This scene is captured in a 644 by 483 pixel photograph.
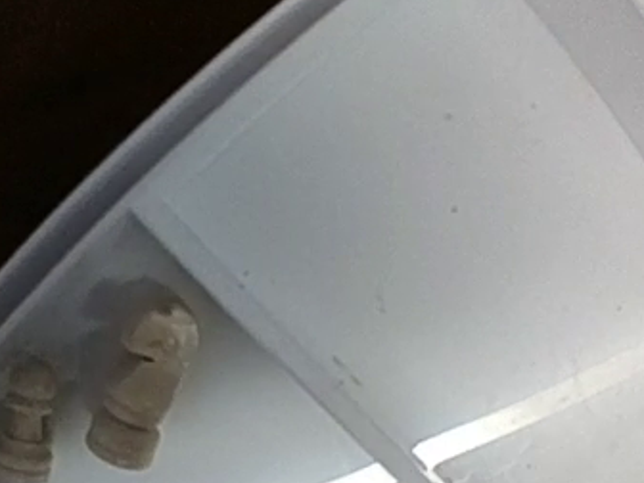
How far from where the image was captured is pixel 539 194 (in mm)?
153

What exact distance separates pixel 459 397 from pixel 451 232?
41 mm

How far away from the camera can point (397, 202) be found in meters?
0.148

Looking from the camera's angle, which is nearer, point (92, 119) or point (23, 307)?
point (23, 307)

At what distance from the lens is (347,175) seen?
147mm

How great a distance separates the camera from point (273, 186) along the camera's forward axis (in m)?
0.145

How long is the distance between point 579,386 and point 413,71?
91 millimetres

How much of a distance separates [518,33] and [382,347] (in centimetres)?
8.3

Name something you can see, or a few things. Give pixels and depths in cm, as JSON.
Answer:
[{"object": "tray", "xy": [482, 188], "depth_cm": 15.1}, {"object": "cream knight", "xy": [138, 382], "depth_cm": 13.2}]

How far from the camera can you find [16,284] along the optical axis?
104 millimetres

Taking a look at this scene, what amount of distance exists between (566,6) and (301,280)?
8.8 centimetres

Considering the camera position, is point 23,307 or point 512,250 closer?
point 23,307

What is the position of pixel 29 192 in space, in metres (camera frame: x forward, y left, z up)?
(0.141, 0.068, 0.013)

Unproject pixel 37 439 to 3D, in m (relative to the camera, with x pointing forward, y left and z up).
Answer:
(0.135, 0.066, -0.045)

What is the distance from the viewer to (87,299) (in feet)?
0.463

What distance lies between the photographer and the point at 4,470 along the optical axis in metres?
0.134

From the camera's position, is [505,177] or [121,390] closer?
[121,390]

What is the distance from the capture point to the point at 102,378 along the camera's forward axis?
0.143 m
